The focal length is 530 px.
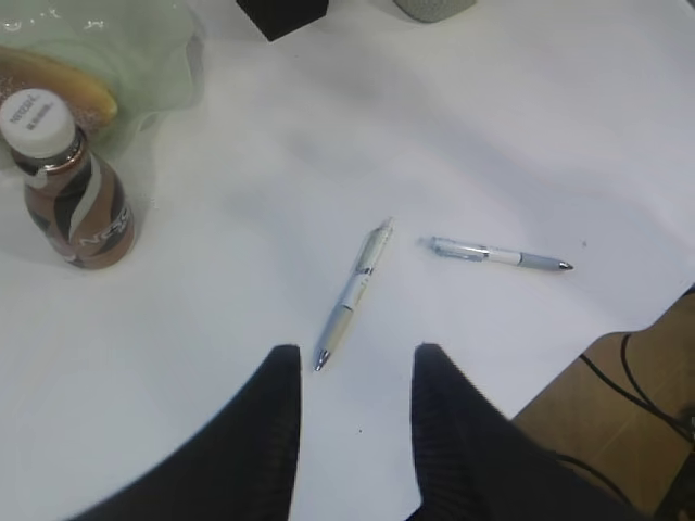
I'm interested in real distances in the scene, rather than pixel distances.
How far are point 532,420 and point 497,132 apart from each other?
0.836 meters

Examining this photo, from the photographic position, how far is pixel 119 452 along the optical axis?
14.50 inches

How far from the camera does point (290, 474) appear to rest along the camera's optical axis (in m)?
0.106

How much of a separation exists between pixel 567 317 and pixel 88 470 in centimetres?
40.1

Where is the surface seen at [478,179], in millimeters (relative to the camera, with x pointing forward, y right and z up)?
(518, 126, 61)

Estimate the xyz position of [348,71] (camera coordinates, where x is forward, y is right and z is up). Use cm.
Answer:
(53.0, 0.0, 17.0)

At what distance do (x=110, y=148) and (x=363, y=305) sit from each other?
241 millimetres

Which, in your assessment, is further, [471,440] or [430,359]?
[430,359]

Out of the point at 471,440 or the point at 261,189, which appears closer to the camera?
the point at 471,440

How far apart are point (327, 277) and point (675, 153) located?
42.1 centimetres

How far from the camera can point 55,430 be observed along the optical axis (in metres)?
0.364

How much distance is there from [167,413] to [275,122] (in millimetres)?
263

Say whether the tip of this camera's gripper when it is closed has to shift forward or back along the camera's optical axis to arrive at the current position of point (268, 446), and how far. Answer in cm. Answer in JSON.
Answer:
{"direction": "back", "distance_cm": 3.9}

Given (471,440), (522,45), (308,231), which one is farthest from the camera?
(522,45)

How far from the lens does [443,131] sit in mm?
530

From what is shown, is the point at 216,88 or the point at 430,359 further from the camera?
the point at 216,88

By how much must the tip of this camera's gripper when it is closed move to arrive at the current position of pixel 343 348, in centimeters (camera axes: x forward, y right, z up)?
(30.8, -0.6, -5.4)

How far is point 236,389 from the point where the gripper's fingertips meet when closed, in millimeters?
303

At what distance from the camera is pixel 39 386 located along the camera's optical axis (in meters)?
0.371

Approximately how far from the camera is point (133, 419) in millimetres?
377

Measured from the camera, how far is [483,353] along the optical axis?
455 millimetres

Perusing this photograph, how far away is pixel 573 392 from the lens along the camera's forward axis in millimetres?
1215

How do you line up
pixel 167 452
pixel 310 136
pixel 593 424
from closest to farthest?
pixel 167 452
pixel 310 136
pixel 593 424

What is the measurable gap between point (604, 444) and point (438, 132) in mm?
991

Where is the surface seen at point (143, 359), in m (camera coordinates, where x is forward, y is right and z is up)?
(0.393, -0.149, -0.086)

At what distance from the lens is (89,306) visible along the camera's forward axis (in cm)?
39.7

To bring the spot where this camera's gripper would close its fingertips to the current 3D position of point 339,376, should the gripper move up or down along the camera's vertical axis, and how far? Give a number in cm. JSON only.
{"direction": "down", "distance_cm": 7.3}
